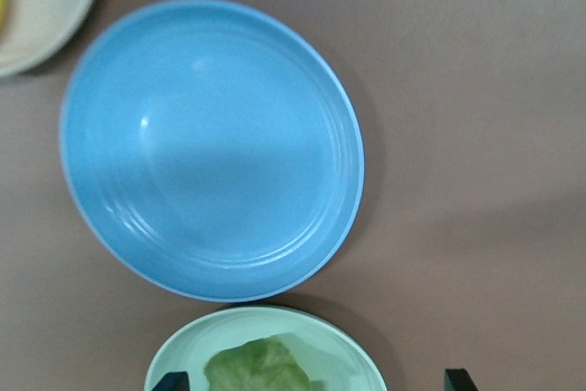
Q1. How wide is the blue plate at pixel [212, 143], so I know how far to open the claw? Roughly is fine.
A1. My estimate is 20 centimetres.

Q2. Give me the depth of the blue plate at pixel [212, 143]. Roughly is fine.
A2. The depth is 30 centimetres.

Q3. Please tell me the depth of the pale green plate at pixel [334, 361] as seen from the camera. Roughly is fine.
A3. About 34 centimetres from the camera.

